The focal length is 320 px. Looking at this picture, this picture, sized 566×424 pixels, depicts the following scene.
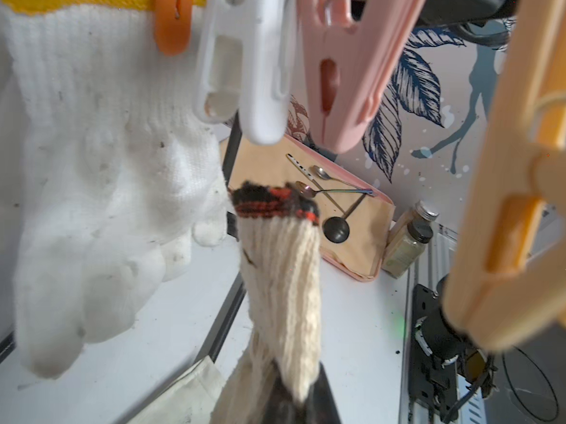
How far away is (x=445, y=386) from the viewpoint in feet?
1.525

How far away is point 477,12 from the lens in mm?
90

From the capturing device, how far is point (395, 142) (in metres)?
0.697

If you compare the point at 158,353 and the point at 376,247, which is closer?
the point at 158,353

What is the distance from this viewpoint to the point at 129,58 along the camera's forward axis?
0.125m

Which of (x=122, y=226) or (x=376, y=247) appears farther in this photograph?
(x=376, y=247)

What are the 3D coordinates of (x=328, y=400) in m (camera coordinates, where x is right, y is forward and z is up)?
(0.011, 0.076, -0.040)

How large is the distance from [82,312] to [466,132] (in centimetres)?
69.7

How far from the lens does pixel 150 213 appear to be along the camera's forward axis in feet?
0.541

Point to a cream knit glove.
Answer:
[282, 271]

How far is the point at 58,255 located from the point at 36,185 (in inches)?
1.17

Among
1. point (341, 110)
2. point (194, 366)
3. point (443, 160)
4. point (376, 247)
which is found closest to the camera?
point (341, 110)

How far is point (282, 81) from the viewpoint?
0.244 feet

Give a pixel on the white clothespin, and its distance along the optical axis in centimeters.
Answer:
(249, 36), 6.8 centimeters

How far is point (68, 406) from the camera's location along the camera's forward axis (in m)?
0.331

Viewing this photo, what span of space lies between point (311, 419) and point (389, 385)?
45.0 centimetres

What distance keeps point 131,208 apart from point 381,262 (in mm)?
518

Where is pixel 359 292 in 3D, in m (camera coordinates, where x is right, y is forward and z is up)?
(0.131, 0.548, -0.125)

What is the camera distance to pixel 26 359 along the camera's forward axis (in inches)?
5.82
